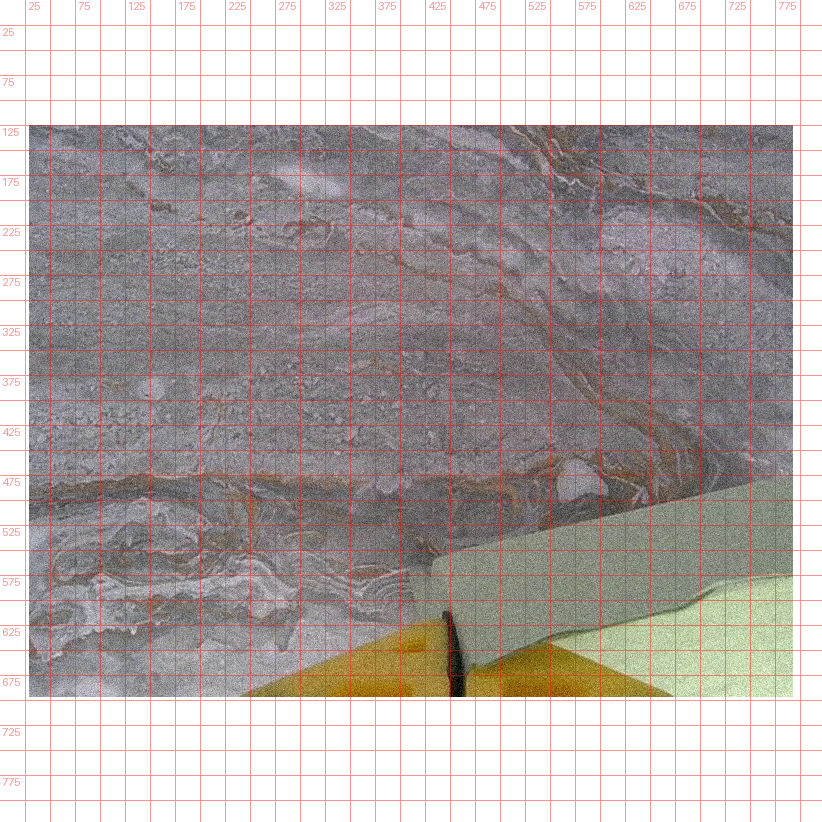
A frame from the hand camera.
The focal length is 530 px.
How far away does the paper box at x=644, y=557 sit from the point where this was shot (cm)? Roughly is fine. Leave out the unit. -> 9
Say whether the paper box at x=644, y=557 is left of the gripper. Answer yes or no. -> No
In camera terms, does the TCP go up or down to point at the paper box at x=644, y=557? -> up
